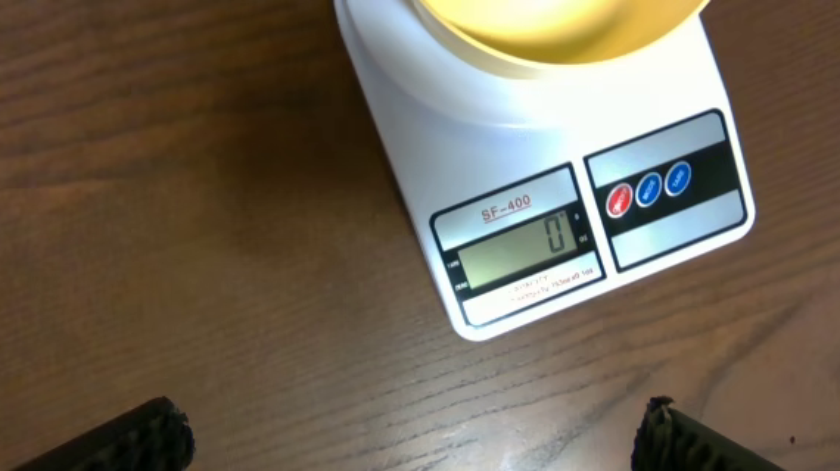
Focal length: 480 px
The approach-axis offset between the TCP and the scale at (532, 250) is 12 centimetres.
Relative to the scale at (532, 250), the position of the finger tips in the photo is lower.
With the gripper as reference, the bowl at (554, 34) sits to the right.
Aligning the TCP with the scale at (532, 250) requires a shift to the right.
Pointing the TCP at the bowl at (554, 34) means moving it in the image up.
